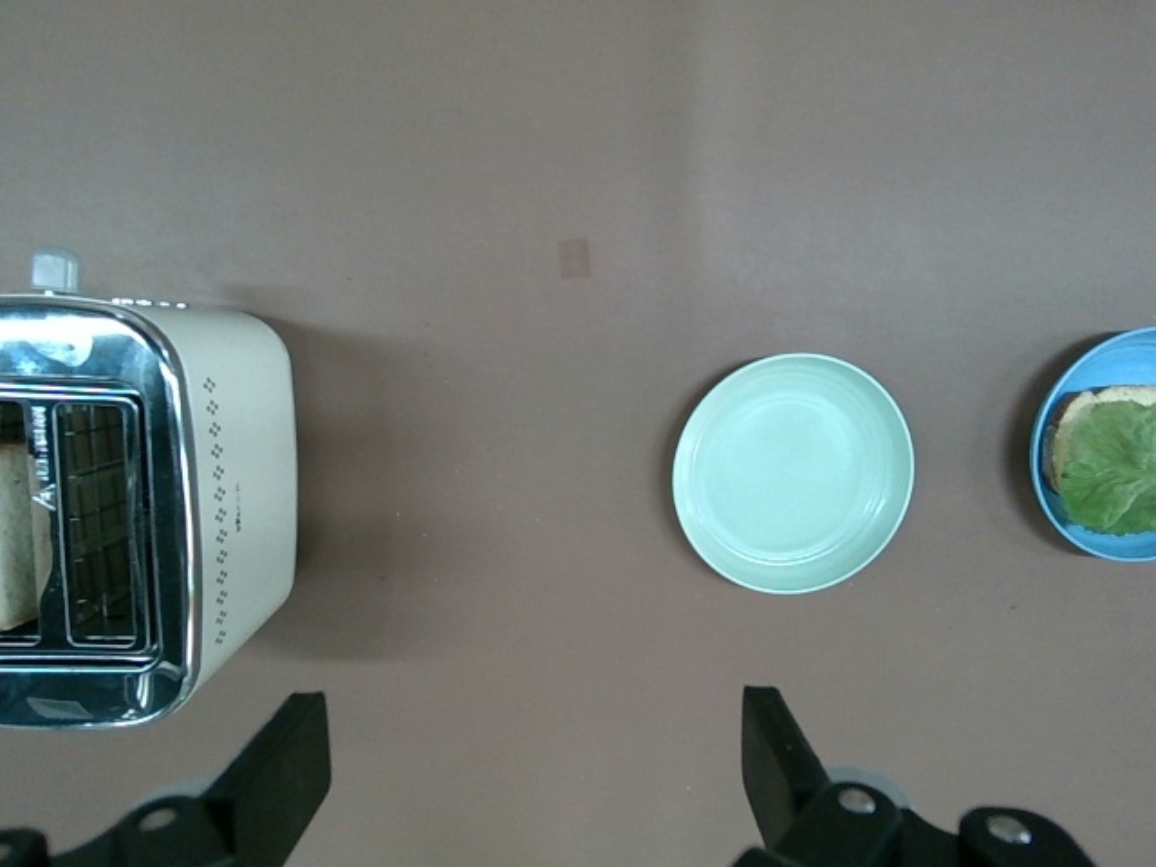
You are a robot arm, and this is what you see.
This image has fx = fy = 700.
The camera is 0.568 metres above the table.
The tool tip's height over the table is 0.415 metres.
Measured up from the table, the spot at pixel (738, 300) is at 0.000 metres.
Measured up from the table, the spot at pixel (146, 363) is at 0.184 metres.
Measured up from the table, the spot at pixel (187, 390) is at 0.173 metres.
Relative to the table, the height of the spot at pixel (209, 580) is 0.161 metres.
